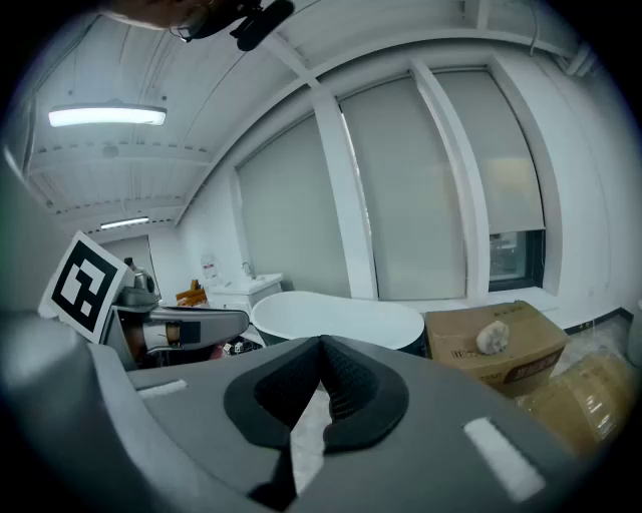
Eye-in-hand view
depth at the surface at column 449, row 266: 44 in.
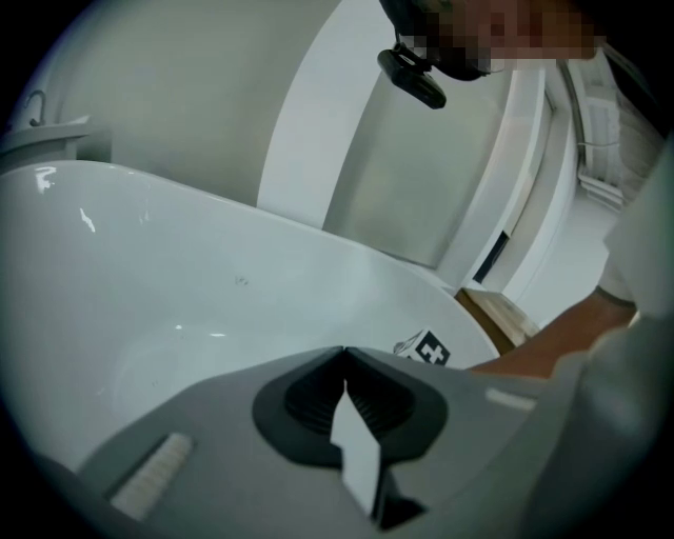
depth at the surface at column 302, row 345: 22 in.
